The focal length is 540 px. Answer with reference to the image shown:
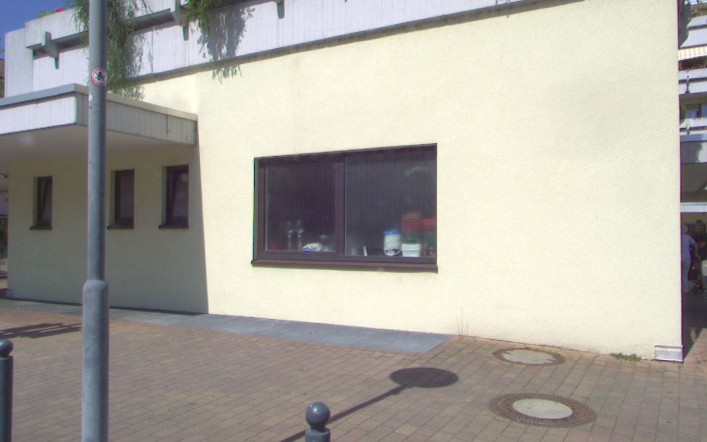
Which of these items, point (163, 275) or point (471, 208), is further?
point (163, 275)

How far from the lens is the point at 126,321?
7966 millimetres

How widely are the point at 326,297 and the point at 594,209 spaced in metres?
3.65

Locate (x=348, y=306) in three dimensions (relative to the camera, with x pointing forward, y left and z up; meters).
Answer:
(7.45, 0.06, -1.13)

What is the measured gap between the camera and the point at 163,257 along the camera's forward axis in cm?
901

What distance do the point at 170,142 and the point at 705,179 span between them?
1261cm

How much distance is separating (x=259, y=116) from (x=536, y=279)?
181 inches

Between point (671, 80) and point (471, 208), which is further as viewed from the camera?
point (471, 208)

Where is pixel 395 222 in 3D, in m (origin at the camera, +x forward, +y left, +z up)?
(7.29, -0.56, -0.02)

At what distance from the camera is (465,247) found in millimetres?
6660

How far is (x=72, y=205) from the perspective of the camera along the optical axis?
10.4m

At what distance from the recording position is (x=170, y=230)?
30.0ft

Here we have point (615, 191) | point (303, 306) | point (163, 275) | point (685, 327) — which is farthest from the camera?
point (163, 275)

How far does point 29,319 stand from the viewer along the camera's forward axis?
842 cm

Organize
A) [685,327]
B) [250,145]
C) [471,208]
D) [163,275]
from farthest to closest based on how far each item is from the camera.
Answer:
[163,275] → [250,145] → [471,208] → [685,327]

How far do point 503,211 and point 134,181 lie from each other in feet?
21.6

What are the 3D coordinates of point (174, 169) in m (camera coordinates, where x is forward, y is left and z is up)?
(9.23, 3.01, 0.84)

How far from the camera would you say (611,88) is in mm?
5917

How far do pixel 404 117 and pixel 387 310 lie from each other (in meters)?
2.43

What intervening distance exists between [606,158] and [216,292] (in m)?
5.88

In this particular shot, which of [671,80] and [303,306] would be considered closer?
[671,80]

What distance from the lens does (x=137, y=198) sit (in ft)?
31.2

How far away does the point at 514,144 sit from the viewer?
21.0 ft
